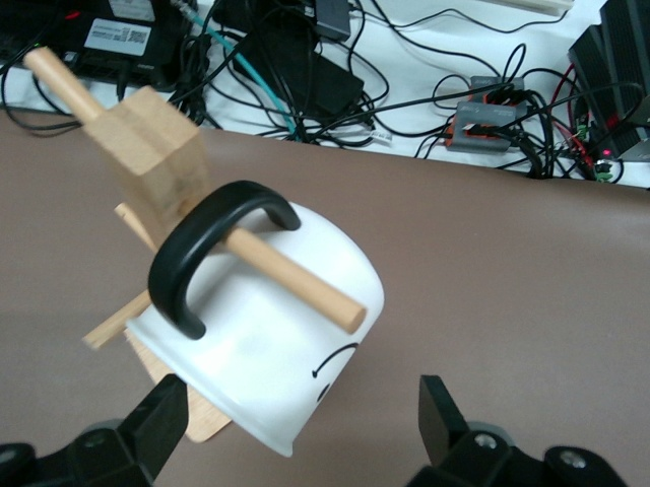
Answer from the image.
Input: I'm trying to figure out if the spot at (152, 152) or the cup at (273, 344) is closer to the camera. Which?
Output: the spot at (152, 152)
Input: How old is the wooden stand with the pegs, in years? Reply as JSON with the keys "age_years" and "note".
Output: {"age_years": null, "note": "The stand's age can't be told from the photo."}
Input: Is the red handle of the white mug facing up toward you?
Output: The mug's handle is black, not red, and it does face up toward you.
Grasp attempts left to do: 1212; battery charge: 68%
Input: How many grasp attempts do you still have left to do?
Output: 1212 grasp attempts
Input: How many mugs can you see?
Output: You can see one mug.
